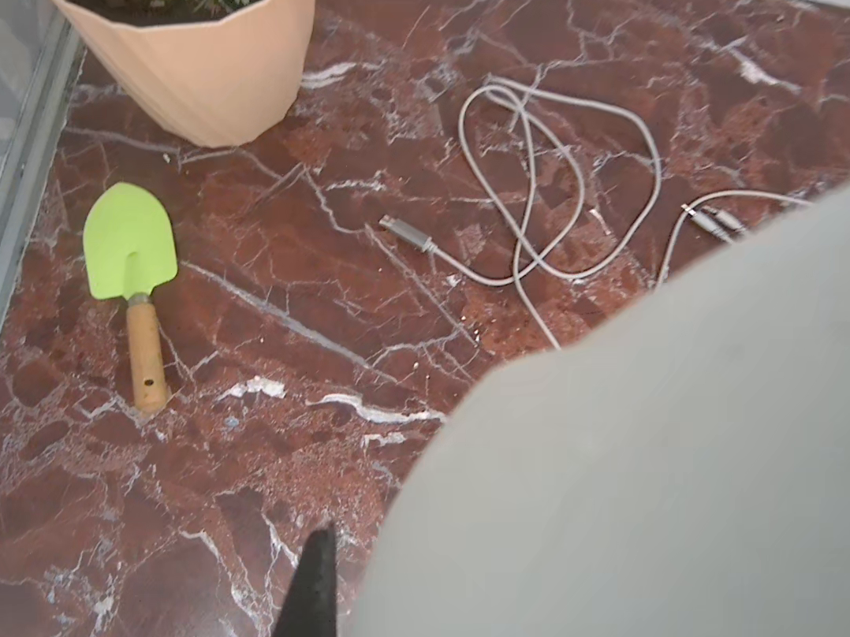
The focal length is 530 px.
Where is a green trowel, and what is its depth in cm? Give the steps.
Pixel: (125, 236)
Opposite edges: (120, 183), (152, 412)
Span in pixels = √((152 - 120)² + (412 - 183)²) = 231 px
Real span ≈ 19.3 cm
Distance from the camera = focal length × real span / span in pixels = 530 × 19.3 / 231 = 44.3 cm
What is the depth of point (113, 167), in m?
0.481
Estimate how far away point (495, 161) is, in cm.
51.1
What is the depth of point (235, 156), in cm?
49.3
